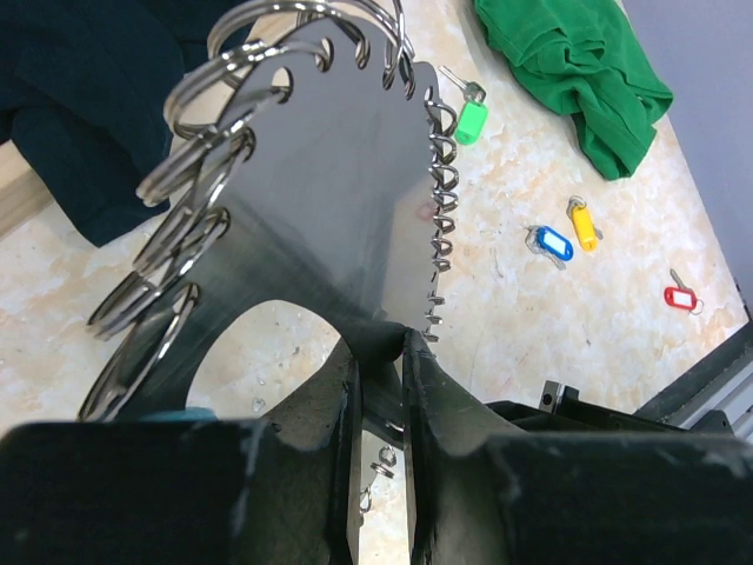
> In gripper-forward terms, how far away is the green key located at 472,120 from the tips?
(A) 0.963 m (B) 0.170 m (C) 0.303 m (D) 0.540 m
C
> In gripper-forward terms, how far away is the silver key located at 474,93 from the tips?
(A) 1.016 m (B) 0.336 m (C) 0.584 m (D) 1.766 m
B
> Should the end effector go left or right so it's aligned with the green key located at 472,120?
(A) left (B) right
B
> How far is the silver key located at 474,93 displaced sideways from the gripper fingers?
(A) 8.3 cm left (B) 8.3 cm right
B
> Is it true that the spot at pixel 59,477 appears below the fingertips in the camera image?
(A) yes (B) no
A
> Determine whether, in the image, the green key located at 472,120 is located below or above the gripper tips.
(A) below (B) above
B
